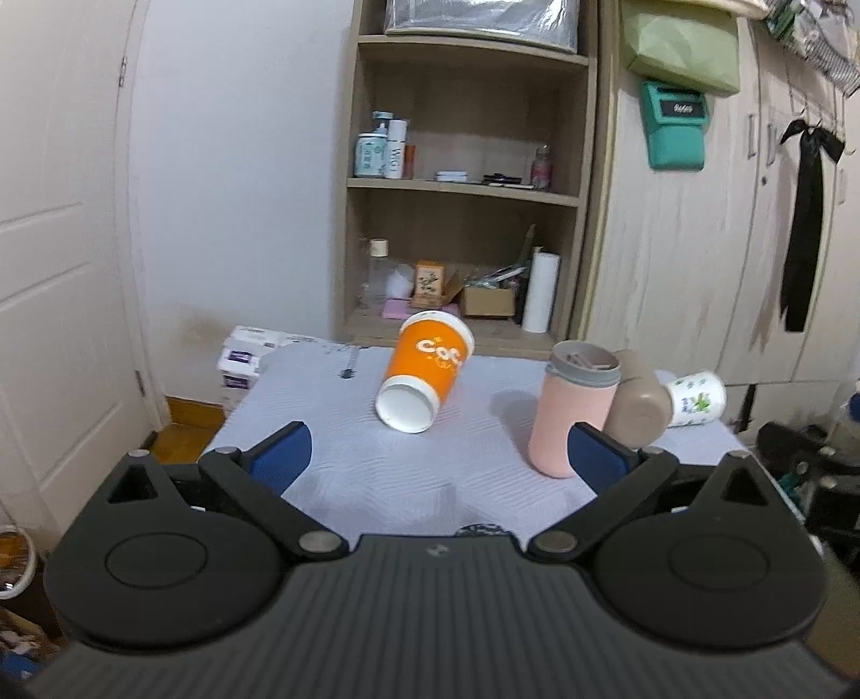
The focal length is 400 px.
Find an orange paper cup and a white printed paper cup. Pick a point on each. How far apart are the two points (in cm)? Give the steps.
Orange paper cup: pixel (434, 343), depth ≈ 42.7 cm
White printed paper cup: pixel (697, 394), depth ≈ 39.7 cm
Gap across the image ≈ 31.6 cm
Depth gap = 42.7 - 39.7 = 3.0 cm
Distance = √(gap across the image² + depth gap²) = √(31.6² + 3.0²) = 31.7 cm
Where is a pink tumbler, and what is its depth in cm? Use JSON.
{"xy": [580, 382], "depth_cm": 29.3}
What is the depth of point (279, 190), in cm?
108.1
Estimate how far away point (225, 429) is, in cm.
35.5
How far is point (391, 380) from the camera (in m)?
0.377
